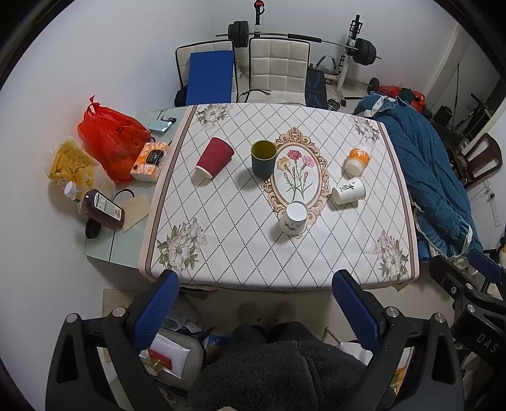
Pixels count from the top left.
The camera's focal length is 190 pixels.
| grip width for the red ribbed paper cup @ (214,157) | 77 mm |
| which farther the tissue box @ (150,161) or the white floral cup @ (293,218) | the tissue box |
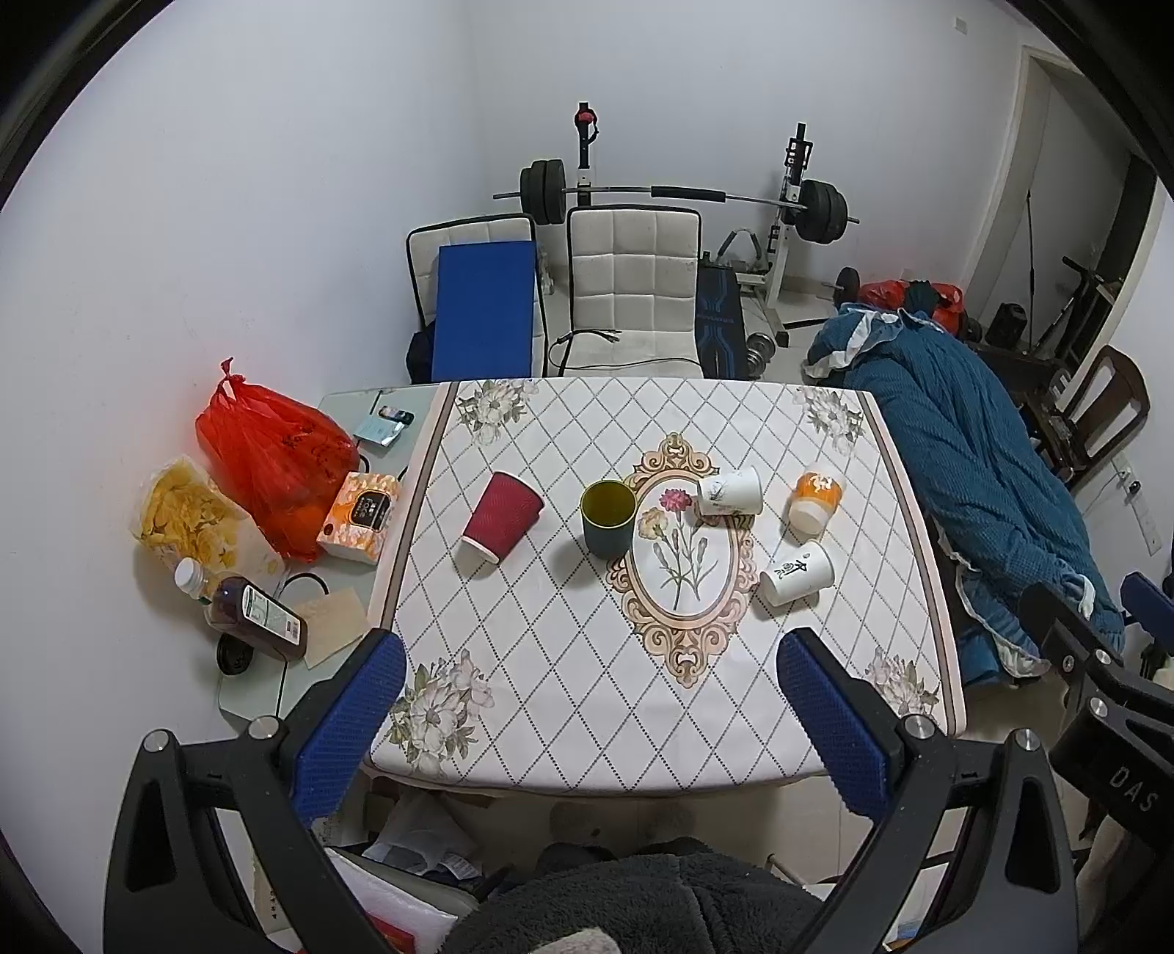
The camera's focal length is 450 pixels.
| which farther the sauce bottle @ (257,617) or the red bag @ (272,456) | the red bag |
